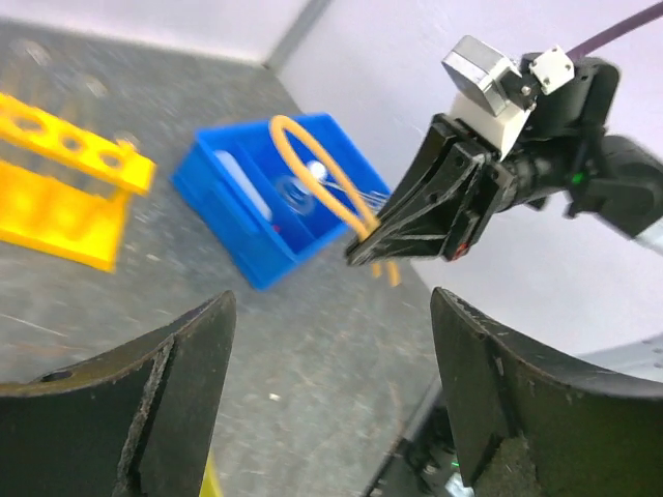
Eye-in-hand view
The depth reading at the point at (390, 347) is 637 mm.
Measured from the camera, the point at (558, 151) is 323 mm away.
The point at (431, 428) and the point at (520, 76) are 490 mm apart.
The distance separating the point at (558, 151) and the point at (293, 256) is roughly 283 mm.
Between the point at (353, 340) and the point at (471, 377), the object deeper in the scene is the point at (353, 340).
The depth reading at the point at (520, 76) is 245 mm.
